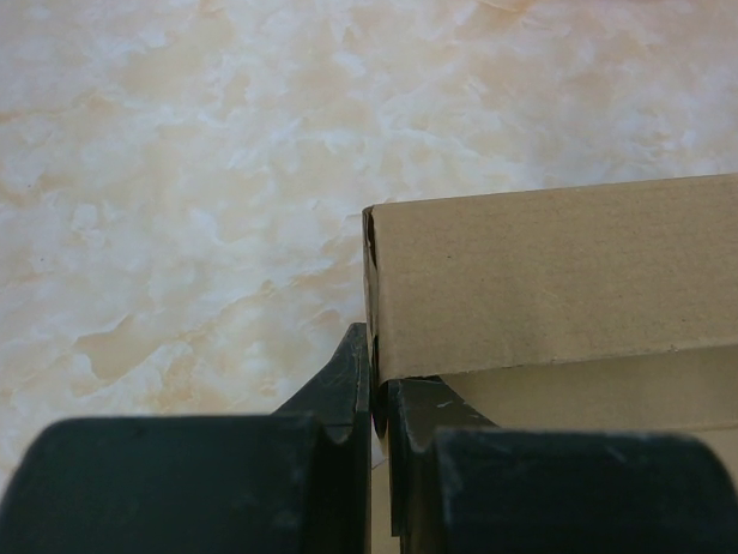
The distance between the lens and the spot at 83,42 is 302mm.
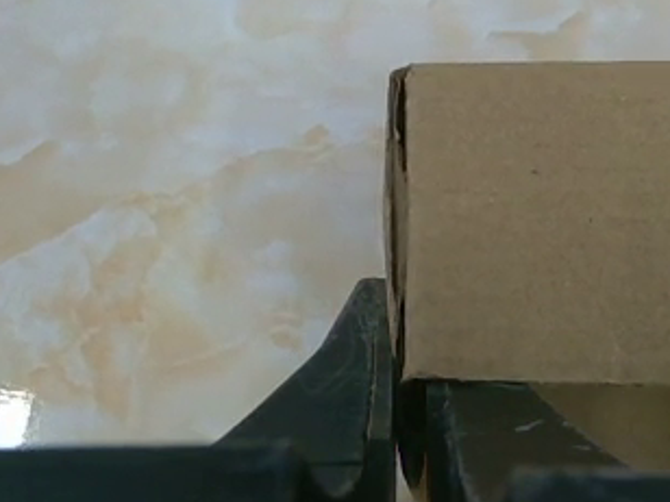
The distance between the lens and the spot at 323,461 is 75mm.
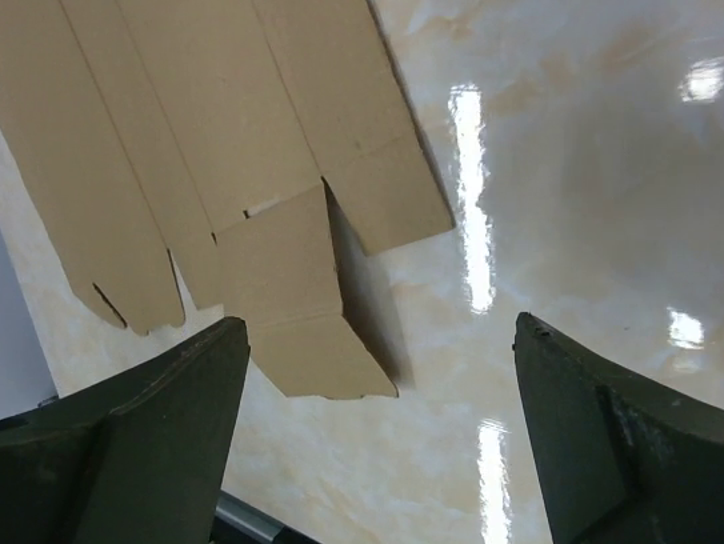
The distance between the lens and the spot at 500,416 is 207mm.
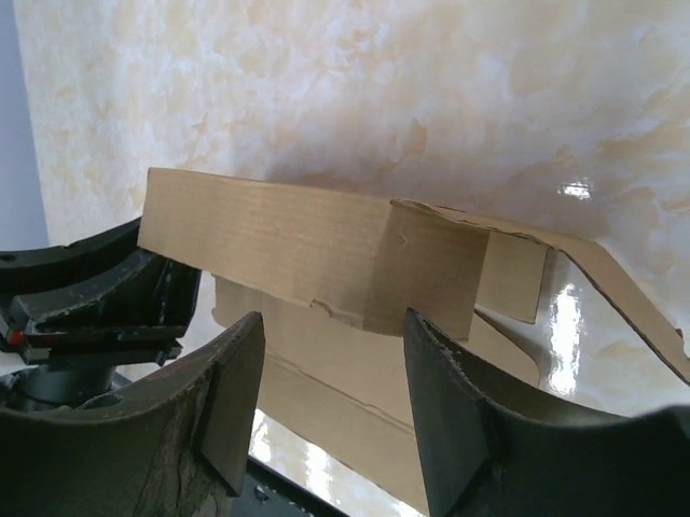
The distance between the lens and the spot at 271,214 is 189mm.
